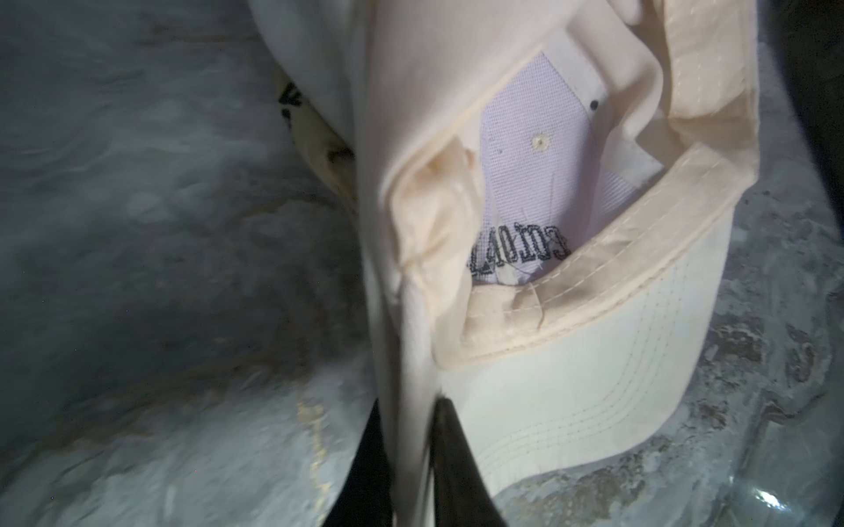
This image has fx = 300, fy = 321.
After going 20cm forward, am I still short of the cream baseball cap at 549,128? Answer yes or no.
No
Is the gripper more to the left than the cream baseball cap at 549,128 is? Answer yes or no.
Yes
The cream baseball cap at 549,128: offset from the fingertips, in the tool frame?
Right: 7.3cm / up: 7.0cm / forward: 10.8cm
